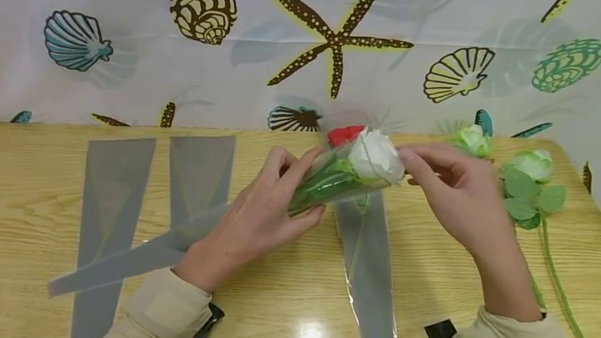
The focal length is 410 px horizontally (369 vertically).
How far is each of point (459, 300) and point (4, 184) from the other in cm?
64.8

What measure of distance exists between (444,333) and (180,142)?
551mm

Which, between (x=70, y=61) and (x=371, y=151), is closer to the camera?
(x=371, y=151)

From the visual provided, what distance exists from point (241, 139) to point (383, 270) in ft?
1.075

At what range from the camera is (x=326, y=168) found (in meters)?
0.467

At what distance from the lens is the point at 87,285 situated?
19.34 inches

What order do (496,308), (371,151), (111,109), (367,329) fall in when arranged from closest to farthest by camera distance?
(496,308), (371,151), (367,329), (111,109)

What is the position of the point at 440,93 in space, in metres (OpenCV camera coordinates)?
(0.213, -0.127, 0.650)

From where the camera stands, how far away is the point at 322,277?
535mm

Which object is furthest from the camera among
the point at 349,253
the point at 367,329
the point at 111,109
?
the point at 111,109

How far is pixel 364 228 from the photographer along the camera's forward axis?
56.0 cm

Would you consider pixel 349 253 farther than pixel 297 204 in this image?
Yes

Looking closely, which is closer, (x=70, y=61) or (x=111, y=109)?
(x=70, y=61)

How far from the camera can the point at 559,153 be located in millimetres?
721

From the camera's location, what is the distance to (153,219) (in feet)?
1.844

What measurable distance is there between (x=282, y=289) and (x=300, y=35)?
0.366m

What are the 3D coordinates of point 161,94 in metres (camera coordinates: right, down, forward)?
(-0.215, -0.128, 0.625)

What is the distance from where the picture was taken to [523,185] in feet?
2.090

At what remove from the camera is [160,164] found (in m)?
0.628

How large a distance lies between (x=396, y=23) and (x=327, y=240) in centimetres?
32.8

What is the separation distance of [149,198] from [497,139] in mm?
585

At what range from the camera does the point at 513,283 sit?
1.173ft

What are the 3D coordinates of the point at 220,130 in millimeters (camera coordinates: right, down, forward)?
(-132, -71, 675)
